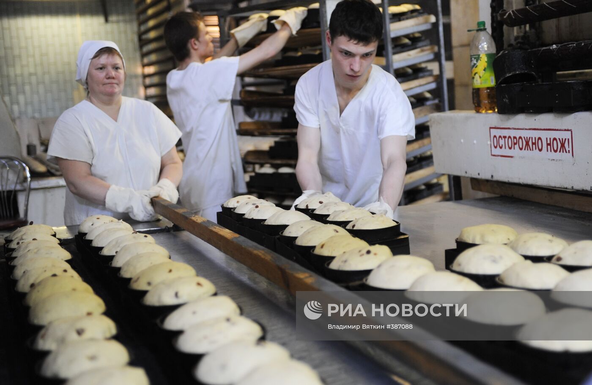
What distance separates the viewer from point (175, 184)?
286 centimetres

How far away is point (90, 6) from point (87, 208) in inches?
192

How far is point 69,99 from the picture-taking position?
6.81 metres

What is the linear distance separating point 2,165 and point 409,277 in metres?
3.70

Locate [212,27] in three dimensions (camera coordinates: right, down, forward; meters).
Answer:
(-0.78, -1.54, 5.27)

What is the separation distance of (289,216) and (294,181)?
6.79ft

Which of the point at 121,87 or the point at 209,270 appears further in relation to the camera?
the point at 121,87

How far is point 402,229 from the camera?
2.18 metres

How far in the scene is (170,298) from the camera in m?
1.21

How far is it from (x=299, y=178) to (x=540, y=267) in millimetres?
1453

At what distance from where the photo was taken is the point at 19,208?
4.04 m

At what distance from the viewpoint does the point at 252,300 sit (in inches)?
56.2

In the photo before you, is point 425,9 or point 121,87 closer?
point 121,87

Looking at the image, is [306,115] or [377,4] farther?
[377,4]

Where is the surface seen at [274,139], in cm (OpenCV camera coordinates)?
(-17, -41, 436)

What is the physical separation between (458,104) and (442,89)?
18cm

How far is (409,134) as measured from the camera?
7.99 ft

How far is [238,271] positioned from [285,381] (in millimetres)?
849

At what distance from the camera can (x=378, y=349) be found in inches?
41.9

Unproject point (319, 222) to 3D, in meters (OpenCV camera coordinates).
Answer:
(0.08, 0.10, 1.89)

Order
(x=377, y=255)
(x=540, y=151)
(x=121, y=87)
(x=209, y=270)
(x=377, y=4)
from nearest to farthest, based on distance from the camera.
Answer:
1. (x=377, y=255)
2. (x=209, y=270)
3. (x=540, y=151)
4. (x=121, y=87)
5. (x=377, y=4)

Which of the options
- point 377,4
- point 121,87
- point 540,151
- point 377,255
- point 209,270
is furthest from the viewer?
point 377,4

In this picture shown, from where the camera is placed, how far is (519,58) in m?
2.29
